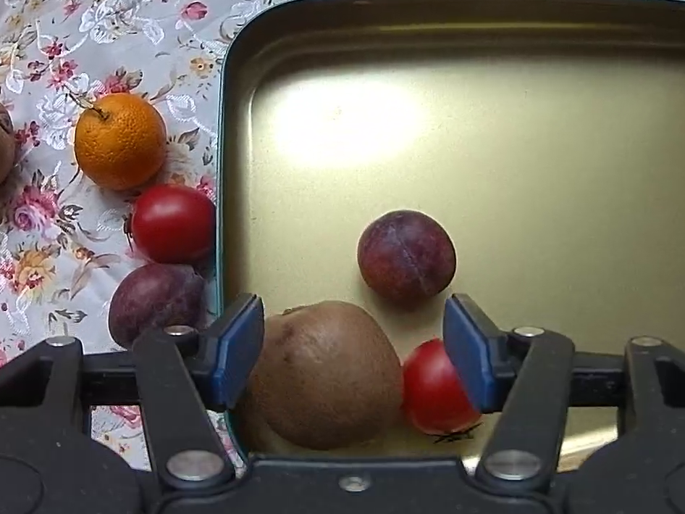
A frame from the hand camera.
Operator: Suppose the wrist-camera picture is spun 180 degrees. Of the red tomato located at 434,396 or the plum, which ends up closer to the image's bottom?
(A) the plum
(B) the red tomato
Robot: (A) the plum
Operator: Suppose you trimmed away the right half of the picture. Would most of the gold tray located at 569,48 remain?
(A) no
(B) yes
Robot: (A) no
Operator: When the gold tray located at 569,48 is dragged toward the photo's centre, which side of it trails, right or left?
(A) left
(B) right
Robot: (B) right
